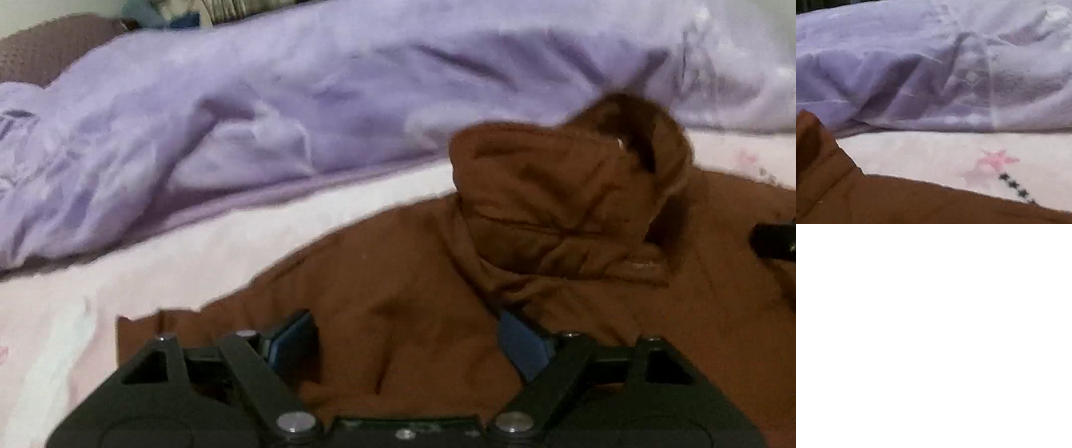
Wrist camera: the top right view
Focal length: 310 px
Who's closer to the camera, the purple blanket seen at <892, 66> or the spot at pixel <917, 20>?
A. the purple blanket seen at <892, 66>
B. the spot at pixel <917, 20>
A

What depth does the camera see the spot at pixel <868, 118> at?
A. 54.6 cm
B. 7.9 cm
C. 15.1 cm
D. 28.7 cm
D

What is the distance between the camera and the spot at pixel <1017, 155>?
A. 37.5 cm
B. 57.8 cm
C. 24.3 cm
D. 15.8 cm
C

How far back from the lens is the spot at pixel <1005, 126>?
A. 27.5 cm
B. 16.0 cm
A

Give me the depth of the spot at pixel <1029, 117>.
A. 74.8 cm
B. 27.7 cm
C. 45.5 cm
B

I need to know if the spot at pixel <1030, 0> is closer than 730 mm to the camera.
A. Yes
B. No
A

